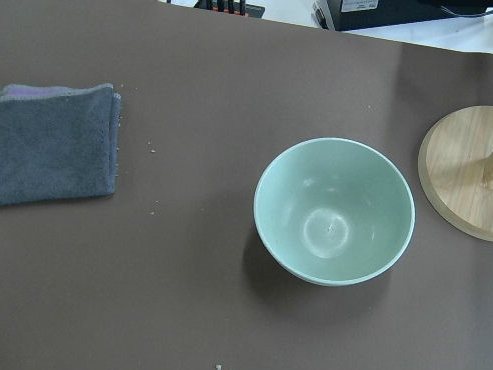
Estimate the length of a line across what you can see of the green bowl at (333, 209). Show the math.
Real size ≈ 13.3 cm
Edge pixels: (254, 212), (414, 212)
Apparent size = 414 − 254 = 160 px
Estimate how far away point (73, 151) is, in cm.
44.1
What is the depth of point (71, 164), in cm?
43.6
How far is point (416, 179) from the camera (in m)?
0.462
